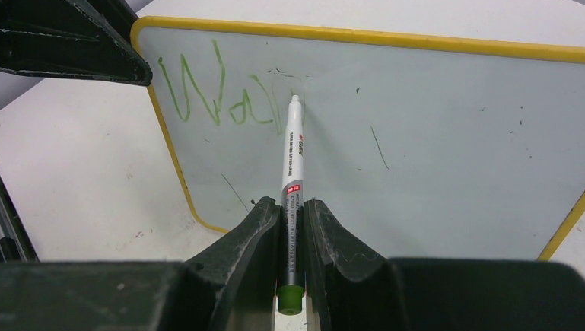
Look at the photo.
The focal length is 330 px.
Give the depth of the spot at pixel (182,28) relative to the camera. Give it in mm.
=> 213 mm
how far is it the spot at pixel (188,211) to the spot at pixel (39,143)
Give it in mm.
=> 282 mm
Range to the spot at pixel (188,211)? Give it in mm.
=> 388 mm
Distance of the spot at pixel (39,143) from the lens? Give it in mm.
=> 487 mm
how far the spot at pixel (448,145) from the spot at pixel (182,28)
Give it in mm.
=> 184 mm
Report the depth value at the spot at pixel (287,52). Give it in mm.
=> 202 mm
